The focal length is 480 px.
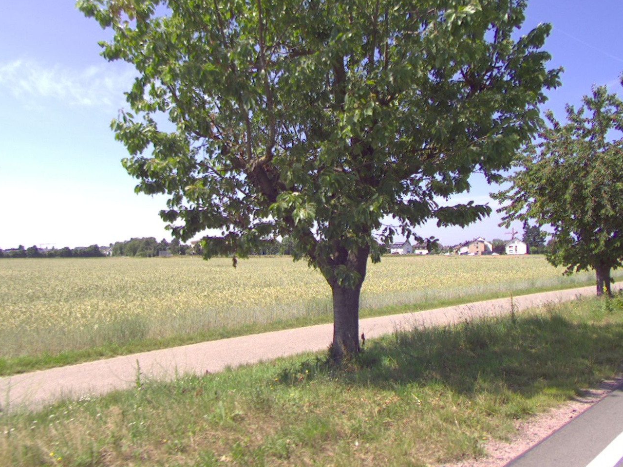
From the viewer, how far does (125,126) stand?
6.84 meters

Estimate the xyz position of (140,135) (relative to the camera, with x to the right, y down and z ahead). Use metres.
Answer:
(-2.48, -1.37, 6.75)

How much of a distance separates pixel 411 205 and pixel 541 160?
13.9m

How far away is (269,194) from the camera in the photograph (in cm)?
852

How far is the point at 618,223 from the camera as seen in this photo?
17.4 metres

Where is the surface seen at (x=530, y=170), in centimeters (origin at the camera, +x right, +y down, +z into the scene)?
(780, -220, 1864)

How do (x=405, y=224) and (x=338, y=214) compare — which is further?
(x=405, y=224)

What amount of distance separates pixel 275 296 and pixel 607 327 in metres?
9.31

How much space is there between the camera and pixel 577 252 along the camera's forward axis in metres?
20.7

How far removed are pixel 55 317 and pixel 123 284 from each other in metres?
7.63

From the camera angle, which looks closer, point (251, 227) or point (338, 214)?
point (338, 214)

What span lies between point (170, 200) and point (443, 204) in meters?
4.15

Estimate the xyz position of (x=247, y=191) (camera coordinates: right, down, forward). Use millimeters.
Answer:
(-1048, -653, 7725)

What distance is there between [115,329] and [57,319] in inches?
58.8

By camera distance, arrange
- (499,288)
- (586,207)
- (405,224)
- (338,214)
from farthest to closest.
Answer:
(499,288) → (586,207) → (405,224) → (338,214)

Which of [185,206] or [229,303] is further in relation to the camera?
[229,303]

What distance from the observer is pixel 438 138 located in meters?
6.92

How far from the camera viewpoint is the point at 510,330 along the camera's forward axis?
9.30m

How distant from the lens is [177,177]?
682 cm

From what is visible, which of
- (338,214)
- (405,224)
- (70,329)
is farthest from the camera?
(70,329)

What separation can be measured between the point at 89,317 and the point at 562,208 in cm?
1763

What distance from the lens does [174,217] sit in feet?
23.7

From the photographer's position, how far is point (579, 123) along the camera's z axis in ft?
61.9
